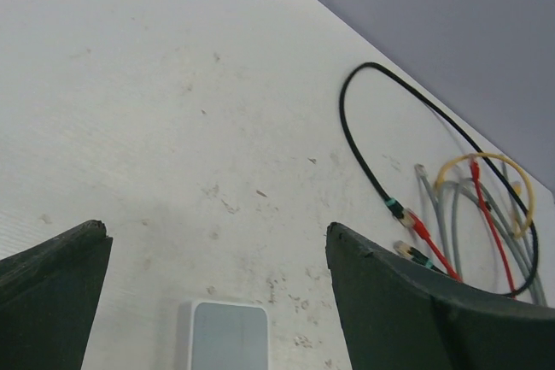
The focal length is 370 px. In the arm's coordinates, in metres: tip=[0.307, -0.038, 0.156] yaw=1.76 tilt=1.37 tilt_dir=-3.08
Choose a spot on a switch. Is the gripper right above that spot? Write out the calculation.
Switch: pixel (225, 346)
Where the gripper would land: (115, 287)
Offset right in the image ≈ 0.081 m
Offset up in the image ≈ -0.037 m
Image right, in the arm's axes = (cos(yaw), sin(yaw)) = (cos(1.76), sin(1.76)) = (-0.188, 0.982)
Image up, in the arm's axes = (-sin(yaw), cos(yaw)) = (-0.982, -0.188)
Move = offset right × image right + offset up × image up = 0.081 × (-0.188, 0.982) + (-0.037) × (-0.982, -0.188) = (0.021, 0.086) m
New position = tip + move = (0.307, -0.038) + (0.021, 0.086) = (0.328, 0.048) m
Distance to move = √(0.021² + 0.086²) = 0.089 m
Lined up (within 0.02 m)? 0.089 ≥ 0.02, so no
